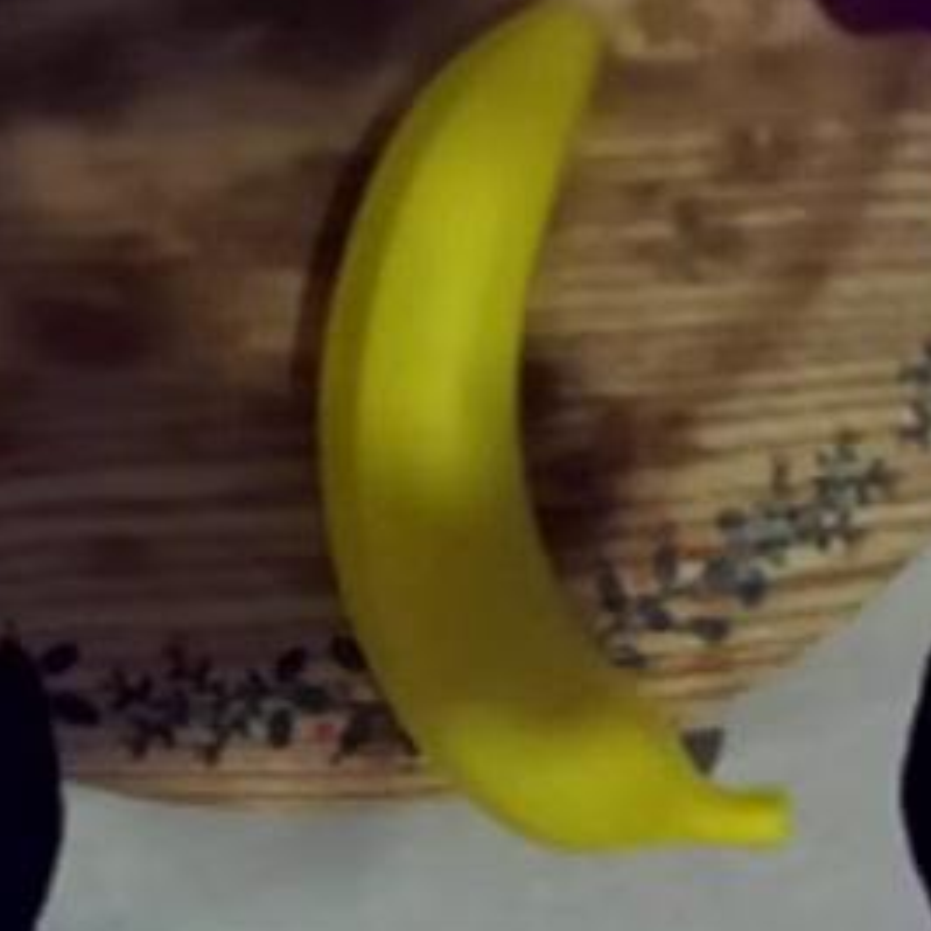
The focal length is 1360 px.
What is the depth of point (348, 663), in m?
0.254
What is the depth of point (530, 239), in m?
0.221
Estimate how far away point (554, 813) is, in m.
0.236
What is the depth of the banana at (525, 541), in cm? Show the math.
True size ≈ 13.7 cm
Endpoints: (416, 98), (602, 849)
Size in the image = √((602 - 416)² + (849 - 98)²) = 774 px
Distance from the camera = focal length × true size / size in the image = 1360 × 13.7 / 774 = 24.1 cm
